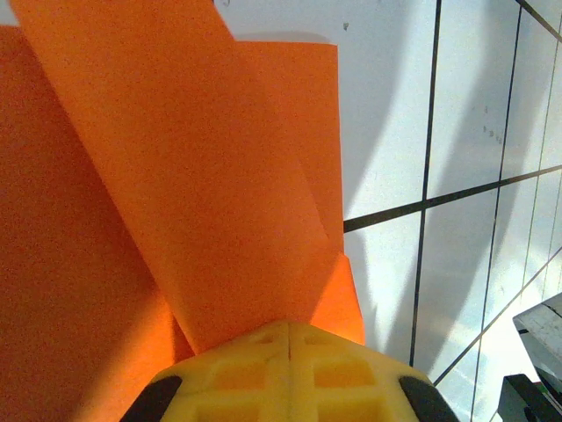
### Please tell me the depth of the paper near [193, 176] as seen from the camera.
6.7 centimeters

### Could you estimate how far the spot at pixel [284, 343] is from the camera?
7.7 centimeters

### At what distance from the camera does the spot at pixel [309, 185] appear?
9.2 centimeters

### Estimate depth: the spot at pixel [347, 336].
10.9 centimeters

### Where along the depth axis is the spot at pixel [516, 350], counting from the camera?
31.7 centimeters

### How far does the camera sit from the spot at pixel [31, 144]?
5.1 centimeters

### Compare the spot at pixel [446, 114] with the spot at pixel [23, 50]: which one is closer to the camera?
the spot at pixel [23, 50]

